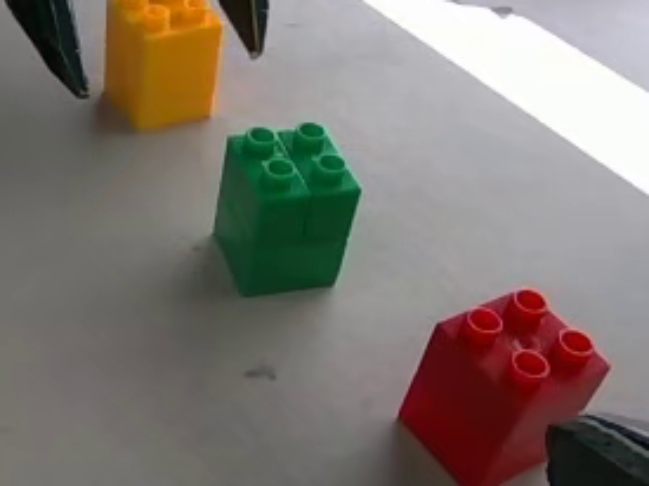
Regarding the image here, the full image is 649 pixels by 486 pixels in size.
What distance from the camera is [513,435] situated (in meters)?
0.220

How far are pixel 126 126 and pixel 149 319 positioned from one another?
94 millimetres

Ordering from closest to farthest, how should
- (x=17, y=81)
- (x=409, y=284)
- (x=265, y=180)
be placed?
(x=265, y=180) → (x=409, y=284) → (x=17, y=81)

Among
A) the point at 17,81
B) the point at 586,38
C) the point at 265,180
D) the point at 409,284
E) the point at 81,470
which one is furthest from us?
the point at 586,38

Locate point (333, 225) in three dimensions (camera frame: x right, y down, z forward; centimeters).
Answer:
(0.2, -0.5, 26.7)

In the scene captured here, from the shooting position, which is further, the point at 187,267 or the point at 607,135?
the point at 607,135

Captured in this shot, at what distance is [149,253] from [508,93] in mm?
173

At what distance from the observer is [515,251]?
1.029ft

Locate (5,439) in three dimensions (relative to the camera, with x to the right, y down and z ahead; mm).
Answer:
(-79, 49, 219)

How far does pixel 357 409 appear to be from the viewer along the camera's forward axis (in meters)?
0.250

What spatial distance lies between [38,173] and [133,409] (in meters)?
0.103

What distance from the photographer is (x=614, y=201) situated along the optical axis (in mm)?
344

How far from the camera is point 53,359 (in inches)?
9.54

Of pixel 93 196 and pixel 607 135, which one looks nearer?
pixel 93 196

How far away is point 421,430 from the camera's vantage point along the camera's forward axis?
244mm

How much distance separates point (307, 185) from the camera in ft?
0.849

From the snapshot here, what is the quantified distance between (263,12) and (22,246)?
0.123 meters

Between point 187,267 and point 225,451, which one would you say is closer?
point 225,451

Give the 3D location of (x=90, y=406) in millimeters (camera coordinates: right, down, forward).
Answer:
(-60, 42, 233)

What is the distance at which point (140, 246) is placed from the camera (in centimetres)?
28.3

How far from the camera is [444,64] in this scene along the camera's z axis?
39.7 centimetres

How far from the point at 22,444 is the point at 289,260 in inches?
3.67

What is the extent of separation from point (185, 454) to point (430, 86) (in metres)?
0.205
